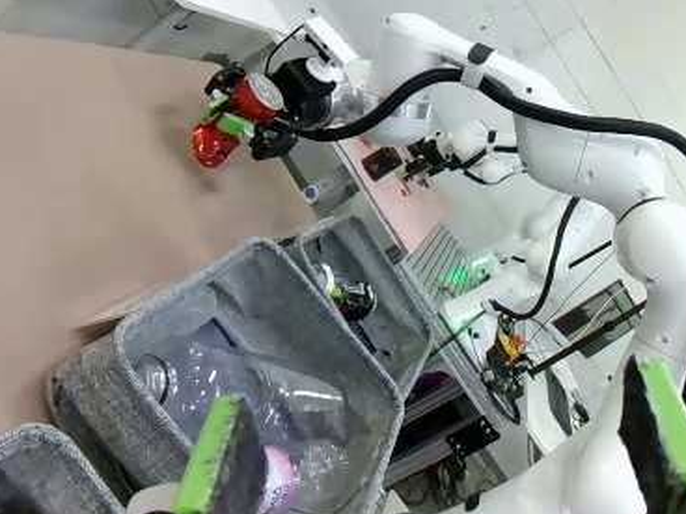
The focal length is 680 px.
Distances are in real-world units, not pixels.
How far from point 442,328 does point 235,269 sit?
4.613 feet

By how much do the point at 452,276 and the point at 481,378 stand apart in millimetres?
526

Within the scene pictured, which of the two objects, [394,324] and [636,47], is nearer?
[394,324]

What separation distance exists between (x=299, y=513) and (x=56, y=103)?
17.41 inches

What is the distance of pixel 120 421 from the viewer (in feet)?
1.29

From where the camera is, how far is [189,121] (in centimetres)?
85.2

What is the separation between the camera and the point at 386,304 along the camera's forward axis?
0.98 meters

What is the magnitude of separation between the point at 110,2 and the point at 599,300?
7.228 feet

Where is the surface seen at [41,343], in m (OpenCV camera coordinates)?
(-0.217, 0.064, 0.451)

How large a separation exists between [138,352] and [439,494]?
2708mm

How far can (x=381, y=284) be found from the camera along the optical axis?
97.9cm

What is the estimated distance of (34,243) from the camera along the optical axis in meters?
0.50

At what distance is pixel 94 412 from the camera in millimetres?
401

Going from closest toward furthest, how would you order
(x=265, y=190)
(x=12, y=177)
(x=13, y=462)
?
1. (x=13, y=462)
2. (x=12, y=177)
3. (x=265, y=190)

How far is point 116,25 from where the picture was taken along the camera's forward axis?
2.26m

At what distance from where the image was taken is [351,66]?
85.8cm

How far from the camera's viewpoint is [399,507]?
1.04 metres

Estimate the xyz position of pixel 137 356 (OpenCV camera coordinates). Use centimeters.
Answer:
(-16.4, 8.0, 51.9)

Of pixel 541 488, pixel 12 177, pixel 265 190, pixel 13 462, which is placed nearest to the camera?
pixel 13 462

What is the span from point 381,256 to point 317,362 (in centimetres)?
34.2

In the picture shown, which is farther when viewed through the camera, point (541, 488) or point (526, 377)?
point (526, 377)

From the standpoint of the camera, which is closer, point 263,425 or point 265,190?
point 263,425

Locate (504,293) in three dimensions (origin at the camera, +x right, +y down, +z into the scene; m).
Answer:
(0.500, 0.116, 2.064)
